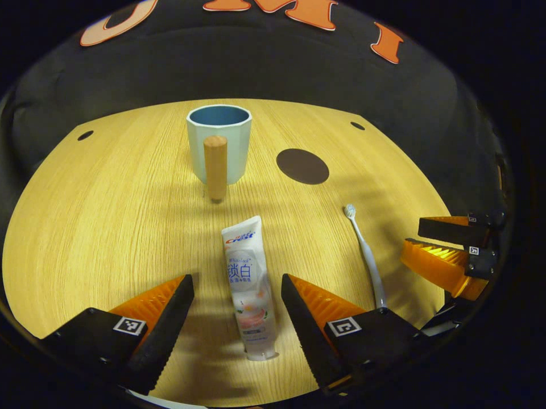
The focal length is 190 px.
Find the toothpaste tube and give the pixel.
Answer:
(247,287)

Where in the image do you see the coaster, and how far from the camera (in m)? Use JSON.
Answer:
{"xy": [302, 166], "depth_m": 0.293}

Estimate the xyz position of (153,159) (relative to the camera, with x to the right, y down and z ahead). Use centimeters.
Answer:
(-19.2, -8.8, 24.5)

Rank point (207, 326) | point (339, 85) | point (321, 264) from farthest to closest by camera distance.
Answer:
point (339, 85), point (321, 264), point (207, 326)

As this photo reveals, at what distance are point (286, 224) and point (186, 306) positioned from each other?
15.1 cm

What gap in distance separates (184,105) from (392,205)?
22.31 inches

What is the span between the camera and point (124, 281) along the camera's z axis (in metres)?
0.128

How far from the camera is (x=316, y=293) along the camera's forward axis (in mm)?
114

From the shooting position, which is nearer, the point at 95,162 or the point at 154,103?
the point at 95,162

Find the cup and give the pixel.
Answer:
[220,142]

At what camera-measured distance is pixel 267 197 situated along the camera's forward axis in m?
0.239

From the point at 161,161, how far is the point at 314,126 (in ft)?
1.172

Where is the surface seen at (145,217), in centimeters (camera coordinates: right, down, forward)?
(-15.4, 1.7, 18.2)

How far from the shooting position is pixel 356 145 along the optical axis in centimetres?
40.1

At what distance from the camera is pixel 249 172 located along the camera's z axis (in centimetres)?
26.0

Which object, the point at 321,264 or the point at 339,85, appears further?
the point at 339,85

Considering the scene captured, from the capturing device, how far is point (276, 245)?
0.199 m

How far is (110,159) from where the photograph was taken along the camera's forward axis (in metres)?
0.225

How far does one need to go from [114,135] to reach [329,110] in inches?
25.42

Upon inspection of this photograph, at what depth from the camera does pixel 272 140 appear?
1.076 ft
